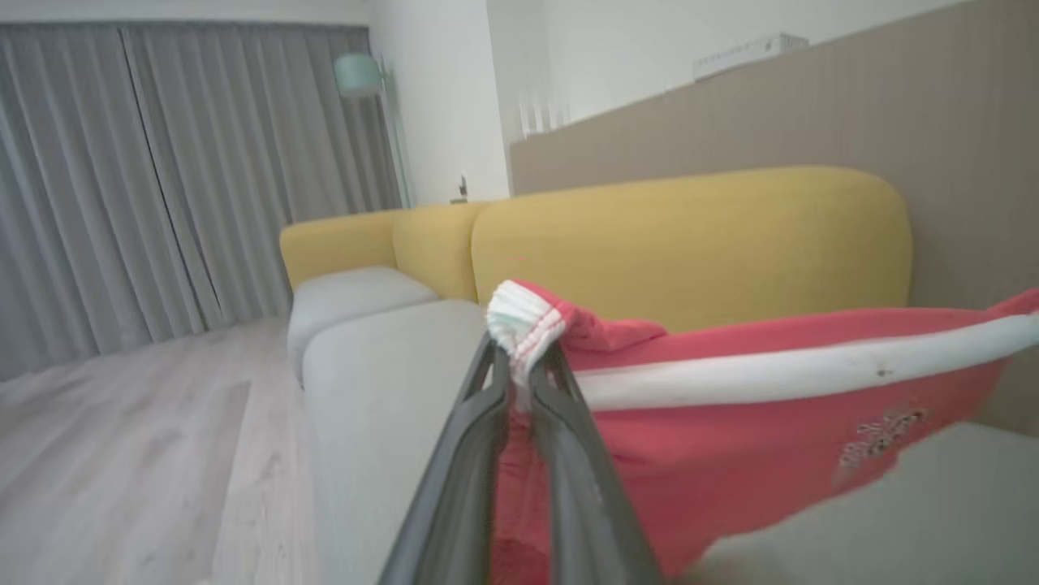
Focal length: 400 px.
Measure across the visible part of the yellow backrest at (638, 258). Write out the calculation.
Physical span ≈ 110.7 cm
Edge pixels: (474, 275), (910, 231)
Span in the image = sqrt((910 - 474)^2 + (275 - 231)^2) = 438 px
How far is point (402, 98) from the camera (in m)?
2.643
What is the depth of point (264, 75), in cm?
269.7
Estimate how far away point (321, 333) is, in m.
1.223
